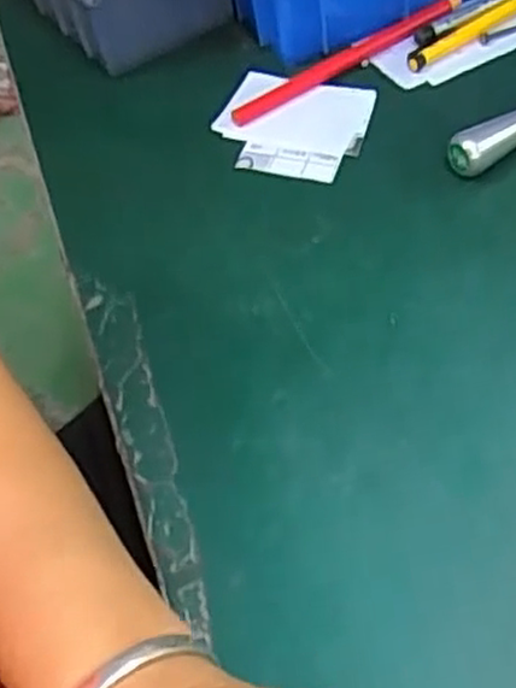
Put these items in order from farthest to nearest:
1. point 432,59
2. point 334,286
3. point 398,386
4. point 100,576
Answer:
1. point 432,59
2. point 334,286
3. point 398,386
4. point 100,576

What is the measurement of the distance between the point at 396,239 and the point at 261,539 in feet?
0.548

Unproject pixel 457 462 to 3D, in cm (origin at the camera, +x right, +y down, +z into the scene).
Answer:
(8.2, 4.8, 31.8)

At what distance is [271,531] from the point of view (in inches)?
12.20

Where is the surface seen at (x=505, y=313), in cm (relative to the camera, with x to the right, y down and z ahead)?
(11.4, -1.4, 35.9)

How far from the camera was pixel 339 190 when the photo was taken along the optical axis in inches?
16.75

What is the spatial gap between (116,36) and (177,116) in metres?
0.059

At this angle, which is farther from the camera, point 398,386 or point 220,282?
point 220,282

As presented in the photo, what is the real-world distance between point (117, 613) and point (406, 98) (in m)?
0.342

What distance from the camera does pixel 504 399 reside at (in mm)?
332

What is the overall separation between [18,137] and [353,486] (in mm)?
1693

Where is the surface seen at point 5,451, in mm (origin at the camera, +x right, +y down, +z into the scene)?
(-81, 36, 271)

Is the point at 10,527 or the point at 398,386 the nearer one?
the point at 10,527

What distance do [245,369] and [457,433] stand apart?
0.099 meters

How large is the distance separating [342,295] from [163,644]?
0.192 metres

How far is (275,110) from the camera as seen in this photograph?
1.525 ft

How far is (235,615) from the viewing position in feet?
0.957

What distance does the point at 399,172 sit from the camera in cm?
42.3

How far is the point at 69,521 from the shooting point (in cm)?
26.1

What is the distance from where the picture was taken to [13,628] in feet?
0.762

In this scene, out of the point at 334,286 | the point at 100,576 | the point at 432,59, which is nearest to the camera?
the point at 100,576

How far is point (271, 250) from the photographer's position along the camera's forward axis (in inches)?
15.91

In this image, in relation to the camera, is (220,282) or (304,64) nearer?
(220,282)
